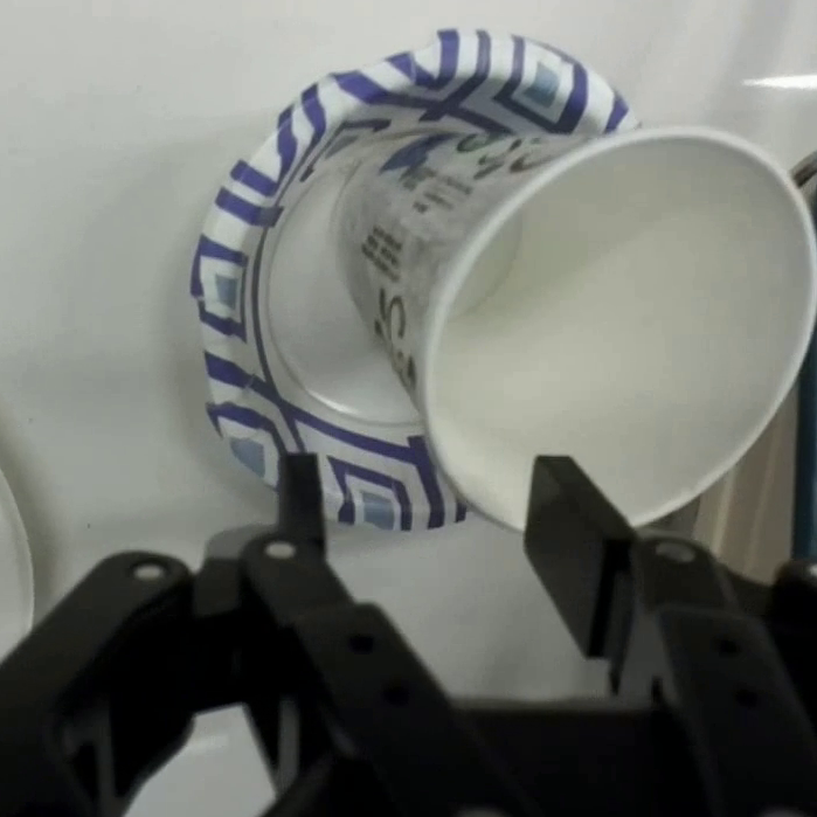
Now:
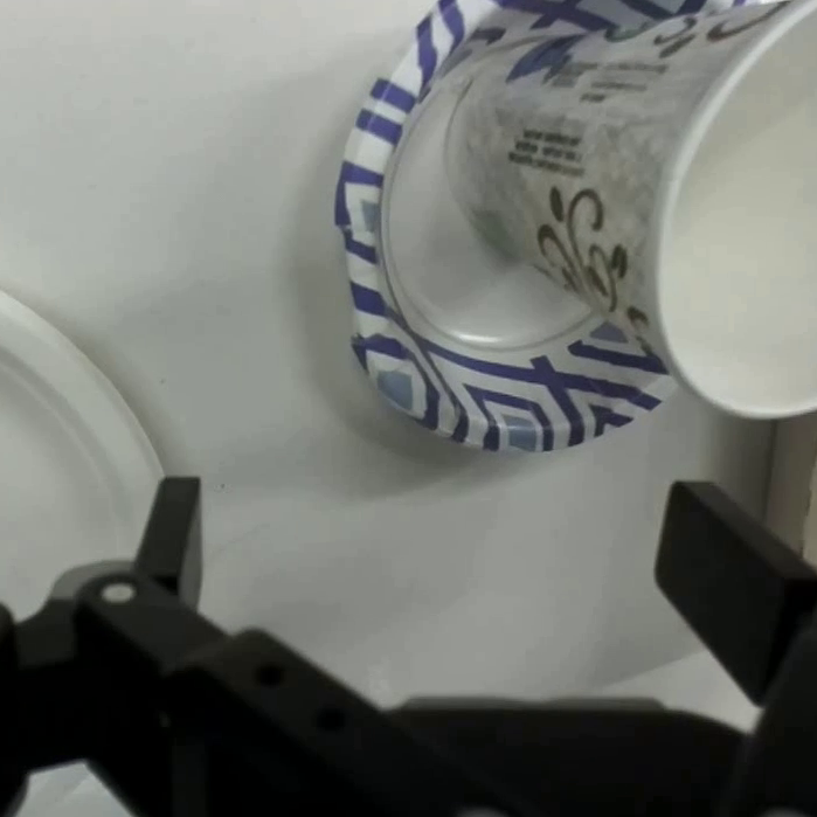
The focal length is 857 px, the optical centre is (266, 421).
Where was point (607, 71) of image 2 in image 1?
[438, 183]
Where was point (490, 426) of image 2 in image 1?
[345, 500]
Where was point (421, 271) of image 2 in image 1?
[299, 341]
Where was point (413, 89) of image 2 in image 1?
[271, 174]
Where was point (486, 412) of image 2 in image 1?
[345, 486]
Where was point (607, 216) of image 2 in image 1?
[406, 326]
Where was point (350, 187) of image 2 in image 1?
[205, 261]
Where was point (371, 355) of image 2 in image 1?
[222, 422]
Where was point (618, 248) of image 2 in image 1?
[410, 358]
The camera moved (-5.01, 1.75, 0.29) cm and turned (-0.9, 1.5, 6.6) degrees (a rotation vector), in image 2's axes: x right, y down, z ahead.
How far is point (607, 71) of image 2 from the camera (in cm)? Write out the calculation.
Match in image 1: (438, 183)
Lens distortion: small
Without the rotation = (438, 183) rotated by (0.9, -1.5, -6.6) degrees = (386, 153)
Shift in x = 386 − 607 = -221 px
Pixels from centre = 386 − 266 = 120 px
Depth = (focal length × move right − pixels from centre × move ahead) / shift = (857 × (-5.01) − 120 × 0.29) / (-221) = (-4293.57 − 34.8) / (-221) = -4328.37 / (-221) = 19.6 cm
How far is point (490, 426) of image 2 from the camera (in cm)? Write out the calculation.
Match in image 1: (345, 500)
Lens distortion: small
Without the rotation = (345, 500) rotated by (0.9, -1.5, -6.6) degrees = (330, 478)
Shift in x = 330 − 490 = -160 px
Pixels from centre = 330 − 266 = 64 px
Depth = (focal length × move right − pixels from centre × move ahead) / shift = (857 × (-5.01) − 64 × 0.29) / (-160) = (-4293.57 − 18.56) / (-160) = -4312.13 / (-160) = 27.0 cm
